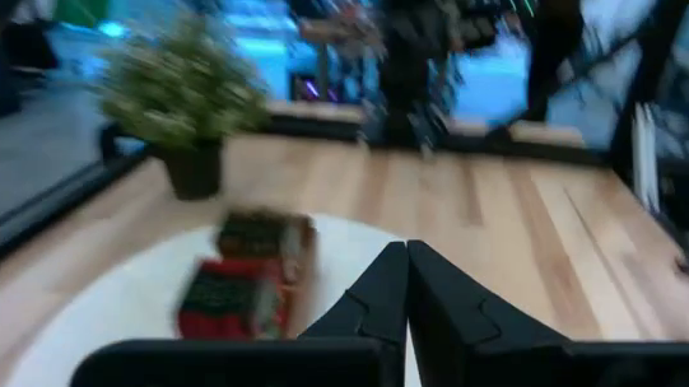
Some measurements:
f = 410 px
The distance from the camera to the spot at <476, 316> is 6.5 cm.
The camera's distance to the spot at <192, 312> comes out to 26.1 cm.
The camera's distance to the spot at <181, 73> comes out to 47.0 cm.
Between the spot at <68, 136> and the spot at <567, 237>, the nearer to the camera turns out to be the spot at <567, 237>.
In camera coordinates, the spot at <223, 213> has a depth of 50.4 cm.
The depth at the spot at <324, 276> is 40.7 cm.
